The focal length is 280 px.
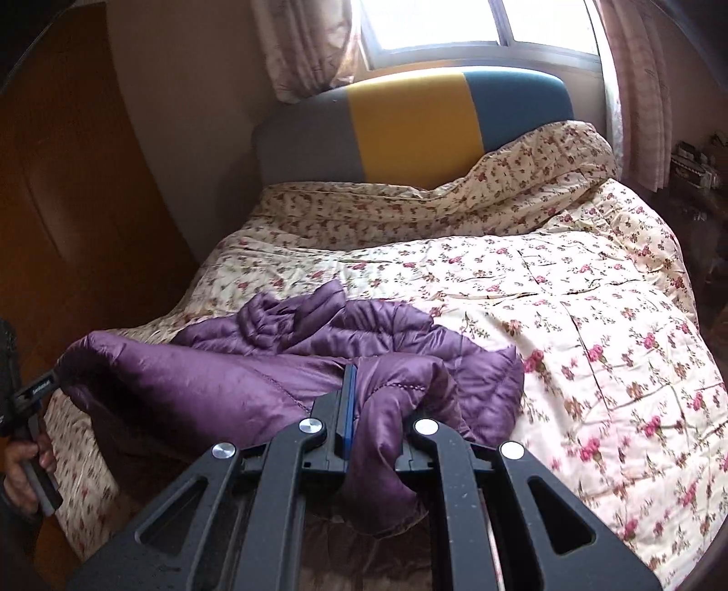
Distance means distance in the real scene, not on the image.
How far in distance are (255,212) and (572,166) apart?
1.111 metres

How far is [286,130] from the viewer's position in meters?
0.792

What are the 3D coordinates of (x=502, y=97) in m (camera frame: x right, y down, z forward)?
(0.434, -0.653, 0.617)

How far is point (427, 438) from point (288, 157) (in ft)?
3.191

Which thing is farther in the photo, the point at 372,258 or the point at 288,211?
the point at 288,211

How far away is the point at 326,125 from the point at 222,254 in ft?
1.719

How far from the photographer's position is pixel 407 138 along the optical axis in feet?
2.431

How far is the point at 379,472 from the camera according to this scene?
0.230ft

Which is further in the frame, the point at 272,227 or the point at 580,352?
the point at 272,227

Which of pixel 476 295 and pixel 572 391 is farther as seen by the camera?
pixel 476 295

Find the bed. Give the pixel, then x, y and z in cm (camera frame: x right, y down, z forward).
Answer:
[569,296], at (30.9, -1.3, 33.9)

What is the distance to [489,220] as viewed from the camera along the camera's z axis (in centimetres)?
76.4

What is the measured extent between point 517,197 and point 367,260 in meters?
0.549

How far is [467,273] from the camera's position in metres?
0.503

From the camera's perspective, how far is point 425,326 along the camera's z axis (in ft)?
1.028

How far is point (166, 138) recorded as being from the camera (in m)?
0.995

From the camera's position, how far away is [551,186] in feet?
2.202

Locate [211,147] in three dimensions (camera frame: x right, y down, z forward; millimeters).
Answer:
(-753, -773, 1061)
